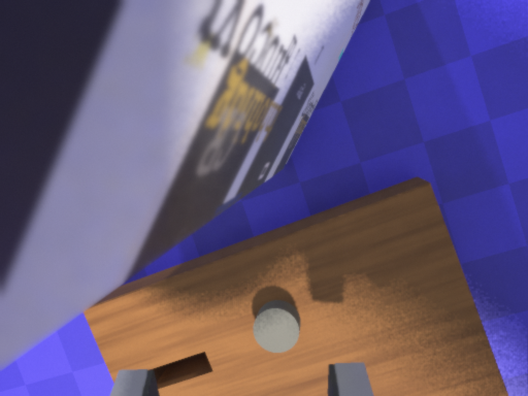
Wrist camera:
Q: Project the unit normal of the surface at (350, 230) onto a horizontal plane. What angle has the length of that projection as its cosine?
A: 90°
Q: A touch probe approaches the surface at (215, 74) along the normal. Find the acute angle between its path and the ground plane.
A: 0°
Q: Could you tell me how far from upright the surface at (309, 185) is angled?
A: 90°
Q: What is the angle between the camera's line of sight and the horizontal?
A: 79°
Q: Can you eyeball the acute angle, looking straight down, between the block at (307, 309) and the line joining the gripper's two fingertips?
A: 19°
